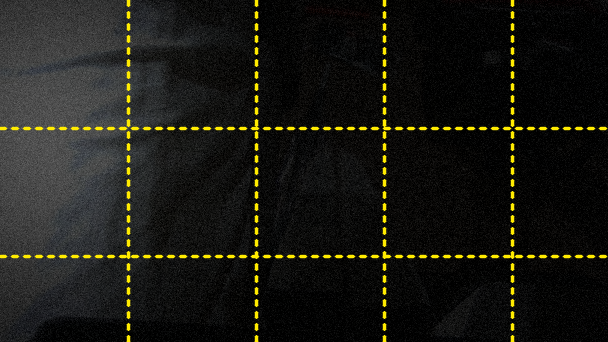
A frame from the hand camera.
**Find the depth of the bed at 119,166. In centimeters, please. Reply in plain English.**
I'd estimate 15.6 centimeters.

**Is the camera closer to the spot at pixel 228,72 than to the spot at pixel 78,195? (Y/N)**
N

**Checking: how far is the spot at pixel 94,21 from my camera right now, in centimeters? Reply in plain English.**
The depth is 14.5 centimeters.

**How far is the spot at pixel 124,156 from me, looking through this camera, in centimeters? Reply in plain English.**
Maybe 15.7 centimeters.

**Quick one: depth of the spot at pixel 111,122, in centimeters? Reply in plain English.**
Somewhere near 15.1 centimeters.

